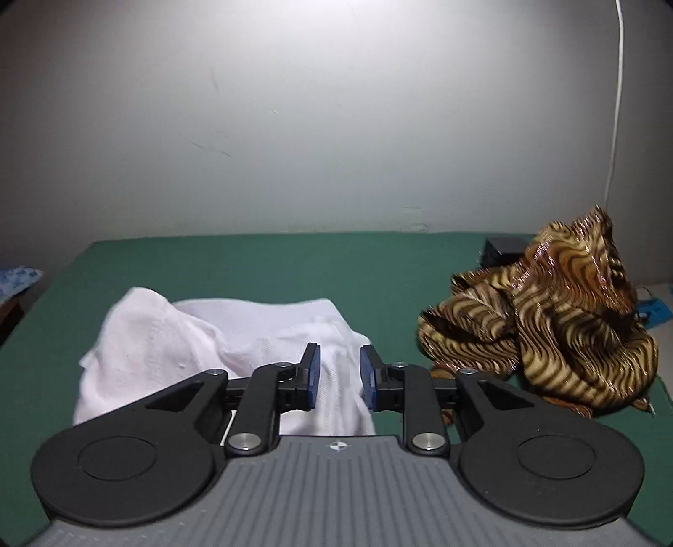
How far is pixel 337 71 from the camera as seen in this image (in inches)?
13.58

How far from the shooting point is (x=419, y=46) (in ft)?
1.068

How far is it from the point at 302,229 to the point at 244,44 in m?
0.286

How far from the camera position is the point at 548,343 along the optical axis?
21.7 cm

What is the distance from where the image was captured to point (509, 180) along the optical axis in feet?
1.423

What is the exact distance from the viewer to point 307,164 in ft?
1.363

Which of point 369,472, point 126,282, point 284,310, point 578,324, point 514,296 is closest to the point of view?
point 369,472

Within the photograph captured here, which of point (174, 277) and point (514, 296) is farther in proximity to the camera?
point (174, 277)

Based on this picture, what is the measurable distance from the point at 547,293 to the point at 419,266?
17.7 cm

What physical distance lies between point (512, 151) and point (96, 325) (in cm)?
61.5

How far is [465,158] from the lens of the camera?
0.415 metres

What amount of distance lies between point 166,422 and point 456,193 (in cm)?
47.4

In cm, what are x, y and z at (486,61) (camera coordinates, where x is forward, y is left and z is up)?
(33.3, -20.9, 30.6)

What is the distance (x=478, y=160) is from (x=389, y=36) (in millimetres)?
222

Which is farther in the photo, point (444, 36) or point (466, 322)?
point (444, 36)

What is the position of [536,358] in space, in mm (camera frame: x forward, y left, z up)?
(217, -163, -67)

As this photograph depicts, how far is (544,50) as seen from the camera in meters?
0.310

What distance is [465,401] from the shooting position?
0.077m

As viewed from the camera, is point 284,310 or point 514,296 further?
point 284,310

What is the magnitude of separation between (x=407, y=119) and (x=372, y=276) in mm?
221

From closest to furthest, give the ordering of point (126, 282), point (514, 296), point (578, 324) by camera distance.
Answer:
point (578, 324) → point (514, 296) → point (126, 282)

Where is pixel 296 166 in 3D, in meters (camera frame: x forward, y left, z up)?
(0.416, 0.060, 0.153)

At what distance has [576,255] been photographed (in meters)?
0.223
